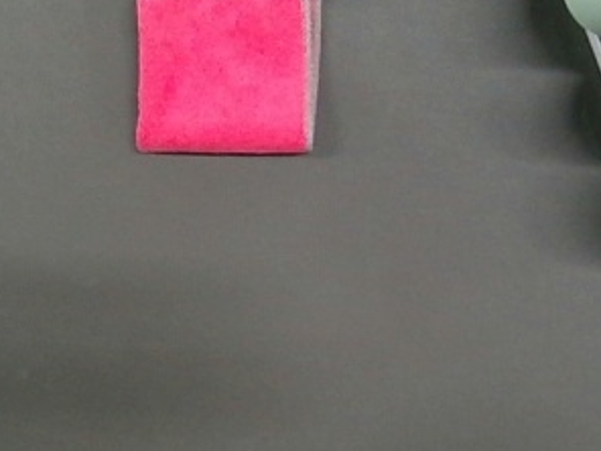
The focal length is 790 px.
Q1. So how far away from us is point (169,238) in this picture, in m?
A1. 0.57 m

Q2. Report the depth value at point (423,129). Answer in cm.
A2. 55 cm

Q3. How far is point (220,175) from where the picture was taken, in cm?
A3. 56 cm

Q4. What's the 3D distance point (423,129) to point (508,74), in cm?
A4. 7 cm

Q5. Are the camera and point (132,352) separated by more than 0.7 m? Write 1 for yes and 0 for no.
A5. 0

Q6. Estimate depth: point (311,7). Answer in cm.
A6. 53 cm

